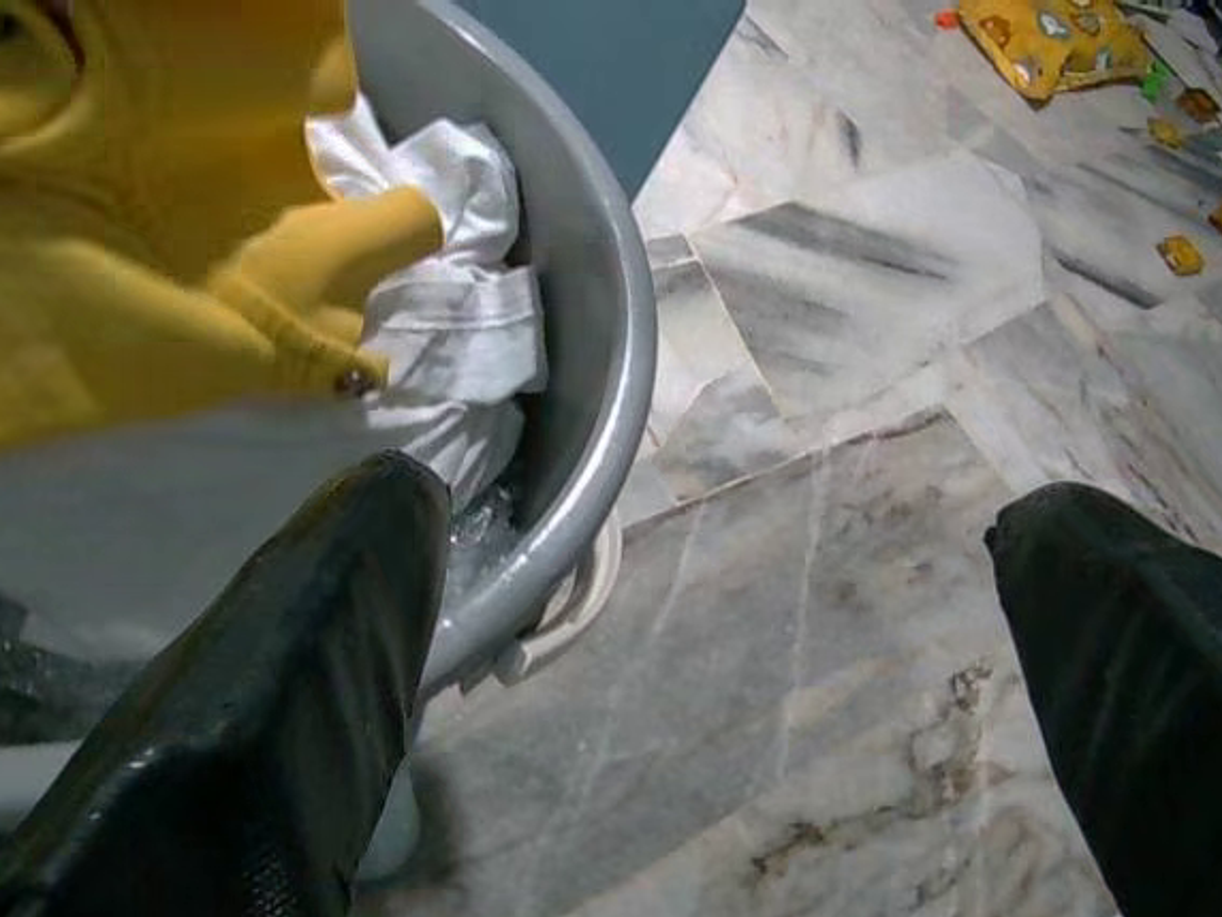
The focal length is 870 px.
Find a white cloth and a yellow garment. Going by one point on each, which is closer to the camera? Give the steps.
White cloth: at (118, 529), depth ~ 25.1 cm
Yellow garment: at (165, 261), depth ~ 21.0 cm
Depths: 21.0 < 25.1
Closer: yellow garment
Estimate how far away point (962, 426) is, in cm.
113.0
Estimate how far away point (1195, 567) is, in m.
0.074
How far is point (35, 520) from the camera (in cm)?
23.6
